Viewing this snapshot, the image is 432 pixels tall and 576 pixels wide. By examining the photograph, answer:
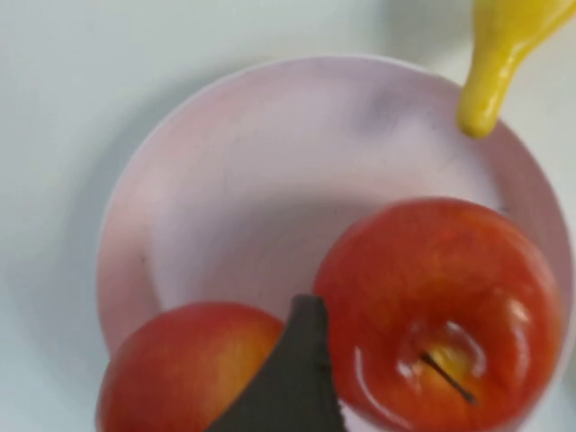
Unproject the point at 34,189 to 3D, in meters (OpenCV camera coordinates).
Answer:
(-0.115, -0.016, 0.252)

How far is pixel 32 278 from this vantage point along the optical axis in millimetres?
262

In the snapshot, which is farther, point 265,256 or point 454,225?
point 265,256

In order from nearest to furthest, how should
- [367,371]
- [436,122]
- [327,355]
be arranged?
[327,355] → [367,371] → [436,122]

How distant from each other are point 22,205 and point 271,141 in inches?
4.83

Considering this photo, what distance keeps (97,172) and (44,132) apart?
0.097 ft

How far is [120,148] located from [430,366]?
0.16 m

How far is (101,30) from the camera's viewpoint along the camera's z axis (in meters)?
0.23

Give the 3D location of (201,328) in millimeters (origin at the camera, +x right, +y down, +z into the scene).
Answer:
(-28, 35, 181)

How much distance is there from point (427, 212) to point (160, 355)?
0.10m

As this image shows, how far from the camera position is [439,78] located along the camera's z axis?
0.655ft

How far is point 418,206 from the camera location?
0.16 meters

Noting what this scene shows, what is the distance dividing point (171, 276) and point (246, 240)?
38 mm

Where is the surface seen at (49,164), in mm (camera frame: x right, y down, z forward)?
(-106, -27, 249)

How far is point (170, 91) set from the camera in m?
0.23

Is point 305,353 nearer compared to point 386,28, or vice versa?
point 305,353

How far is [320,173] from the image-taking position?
0.742 feet

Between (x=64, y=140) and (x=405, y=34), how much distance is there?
153mm

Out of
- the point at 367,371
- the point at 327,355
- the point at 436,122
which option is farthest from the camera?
the point at 436,122

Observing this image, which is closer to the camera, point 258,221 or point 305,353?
point 305,353

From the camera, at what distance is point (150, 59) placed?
231mm

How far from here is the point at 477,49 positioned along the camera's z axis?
177mm

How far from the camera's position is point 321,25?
21.4 cm
